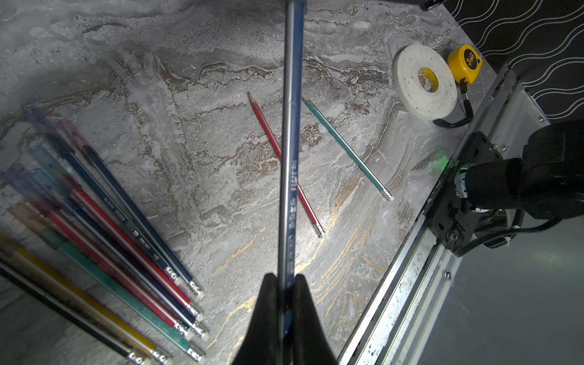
range to the spot at pixel (401, 147):
30.1cm.
dist the spot at pixel (273, 111) to the spot at pixel (456, 181):
28.6cm.
depth of the spot at pixel (211, 146):
22.3cm.
lens-to-spot at pixel (325, 96) distance:
27.7cm.
